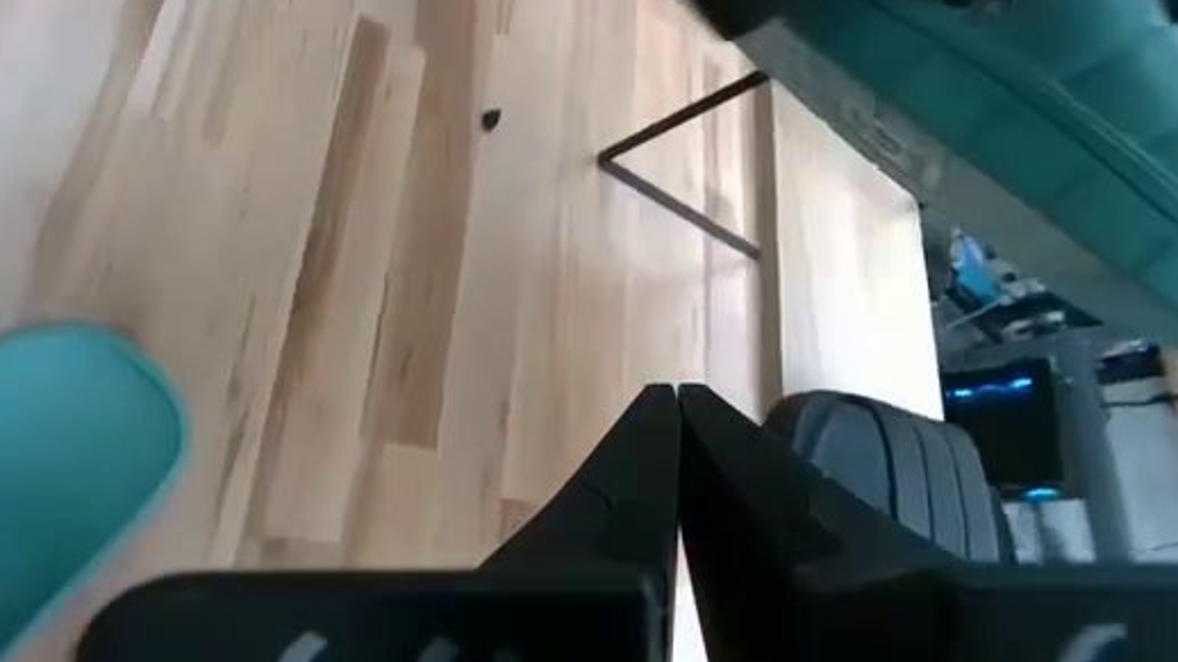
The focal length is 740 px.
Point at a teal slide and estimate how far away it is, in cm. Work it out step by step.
Pixel: (26, 435)
Opposite edges: (28, 331), (28, 631)
Size in pixels = 631 − 331 = 300 px
Physical size ≈ 10.4 cm
Depth = focal length × physical size ÷ size in pixels = 740 × 10.4 ÷ 300 = 25.7 cm
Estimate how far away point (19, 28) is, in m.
0.291
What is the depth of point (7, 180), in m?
0.277
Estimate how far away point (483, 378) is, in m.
0.415
